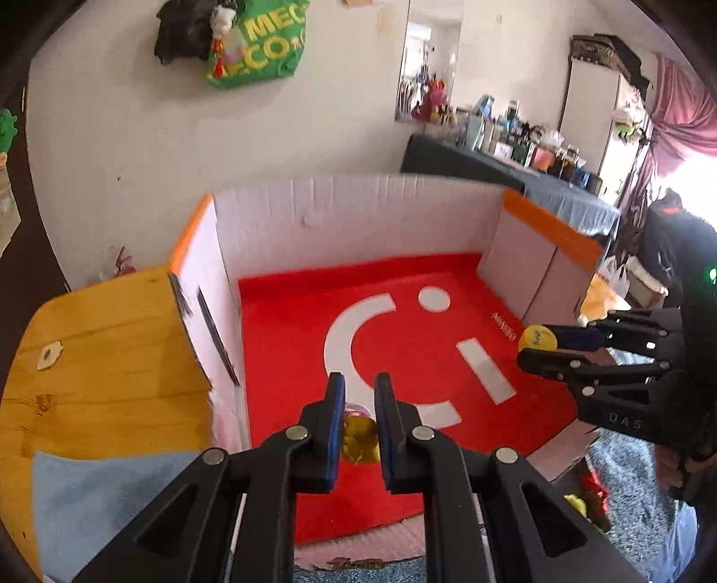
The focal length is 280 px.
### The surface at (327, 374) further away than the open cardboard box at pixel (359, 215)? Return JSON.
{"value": false}

